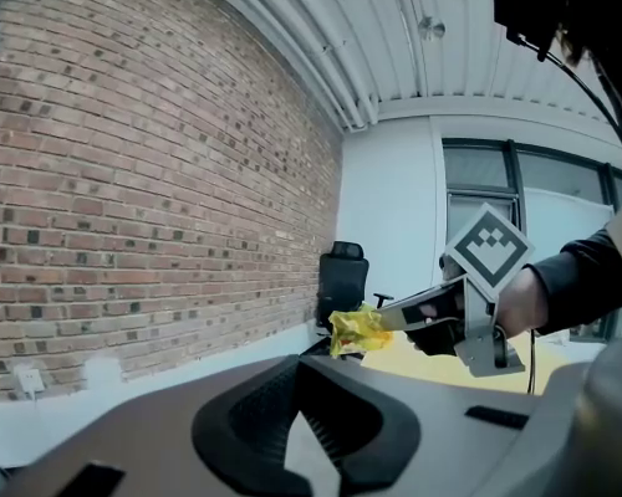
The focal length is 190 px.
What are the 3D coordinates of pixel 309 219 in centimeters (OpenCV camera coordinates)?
(-1.5, -25.4, 162.5)

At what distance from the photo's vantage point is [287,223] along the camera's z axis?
4.472 ft

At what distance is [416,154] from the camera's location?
1.86 metres

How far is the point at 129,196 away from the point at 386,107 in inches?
102.64

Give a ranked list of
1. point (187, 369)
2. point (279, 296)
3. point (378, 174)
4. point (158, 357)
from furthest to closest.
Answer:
point (378, 174) > point (279, 296) > point (187, 369) > point (158, 357)

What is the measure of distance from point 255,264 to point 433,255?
1.65 m

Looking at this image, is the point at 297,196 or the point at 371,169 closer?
the point at 297,196

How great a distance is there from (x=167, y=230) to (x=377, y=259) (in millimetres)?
1833

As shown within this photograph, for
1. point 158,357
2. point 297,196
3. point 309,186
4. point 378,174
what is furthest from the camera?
point 378,174

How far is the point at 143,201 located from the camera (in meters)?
0.55

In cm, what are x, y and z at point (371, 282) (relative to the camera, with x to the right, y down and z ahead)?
(64.4, 35.6, 194.1)

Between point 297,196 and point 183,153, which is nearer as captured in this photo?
point 183,153

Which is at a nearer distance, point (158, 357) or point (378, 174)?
point (158, 357)

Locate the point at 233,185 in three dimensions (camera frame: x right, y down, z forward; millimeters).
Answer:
(-401, -336, 922)

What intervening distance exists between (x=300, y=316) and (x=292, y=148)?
139.0cm

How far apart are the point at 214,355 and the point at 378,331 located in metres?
0.98

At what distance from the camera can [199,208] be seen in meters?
0.77

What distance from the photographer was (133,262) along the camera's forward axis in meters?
0.53

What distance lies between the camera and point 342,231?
2161mm

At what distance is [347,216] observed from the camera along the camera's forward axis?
7.070 ft

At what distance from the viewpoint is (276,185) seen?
123.0 centimetres

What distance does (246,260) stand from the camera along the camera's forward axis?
3.406 ft

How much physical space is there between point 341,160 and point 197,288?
2.12 metres
